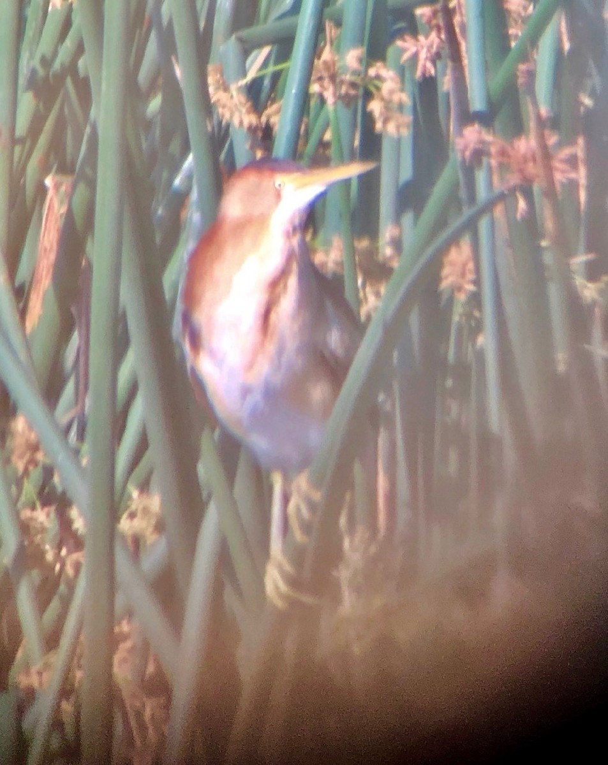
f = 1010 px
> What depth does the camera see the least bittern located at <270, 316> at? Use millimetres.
513 millimetres
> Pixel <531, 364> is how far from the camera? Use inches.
20.8 inches
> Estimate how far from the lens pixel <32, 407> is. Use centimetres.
52.4 centimetres
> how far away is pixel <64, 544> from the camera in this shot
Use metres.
0.535 metres
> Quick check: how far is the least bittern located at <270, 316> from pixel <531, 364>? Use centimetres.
13.9 centimetres
